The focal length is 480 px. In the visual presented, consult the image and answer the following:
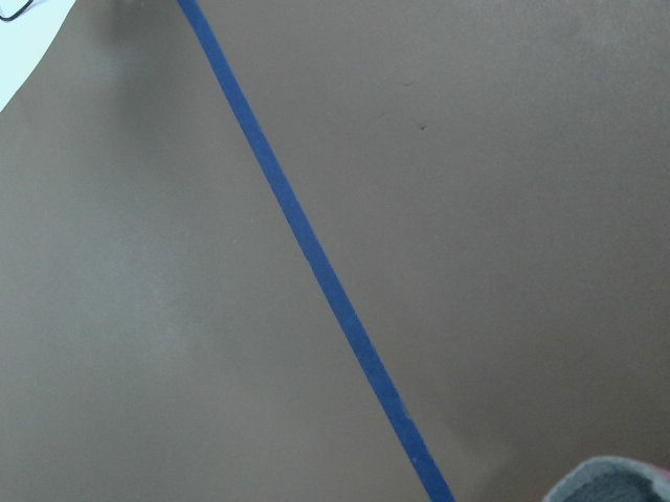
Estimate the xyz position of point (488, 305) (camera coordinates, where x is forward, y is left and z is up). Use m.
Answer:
(0.196, -0.062, -0.023)

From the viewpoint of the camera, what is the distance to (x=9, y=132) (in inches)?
14.15

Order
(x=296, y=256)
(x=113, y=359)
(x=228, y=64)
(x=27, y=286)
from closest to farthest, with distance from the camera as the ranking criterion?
(x=296, y=256)
(x=228, y=64)
(x=113, y=359)
(x=27, y=286)

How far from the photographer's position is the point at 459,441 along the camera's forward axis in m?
0.199

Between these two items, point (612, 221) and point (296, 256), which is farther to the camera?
point (296, 256)

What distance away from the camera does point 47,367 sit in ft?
1.081

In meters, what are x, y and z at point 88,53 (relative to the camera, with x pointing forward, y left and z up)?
(0.320, 0.164, 0.130)

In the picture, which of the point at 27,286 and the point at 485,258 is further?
the point at 27,286

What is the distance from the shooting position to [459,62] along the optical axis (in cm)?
20.5

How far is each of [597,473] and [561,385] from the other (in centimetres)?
3.1

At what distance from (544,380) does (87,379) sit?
272 mm

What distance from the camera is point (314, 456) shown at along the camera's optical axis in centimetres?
23.1

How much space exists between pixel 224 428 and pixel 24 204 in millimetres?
228

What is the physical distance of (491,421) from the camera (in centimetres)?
19.3

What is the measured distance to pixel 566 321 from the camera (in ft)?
0.598

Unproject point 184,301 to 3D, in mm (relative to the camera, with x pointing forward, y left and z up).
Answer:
(273, 85, -30)

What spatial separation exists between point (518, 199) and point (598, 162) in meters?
0.031

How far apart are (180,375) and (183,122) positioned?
0.474ft

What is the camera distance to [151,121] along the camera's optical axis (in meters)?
0.290

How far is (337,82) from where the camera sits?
0.762 ft

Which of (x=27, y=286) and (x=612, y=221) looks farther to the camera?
(x=27, y=286)

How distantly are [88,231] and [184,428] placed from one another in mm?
143

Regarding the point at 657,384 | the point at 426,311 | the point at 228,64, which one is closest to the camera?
the point at 657,384
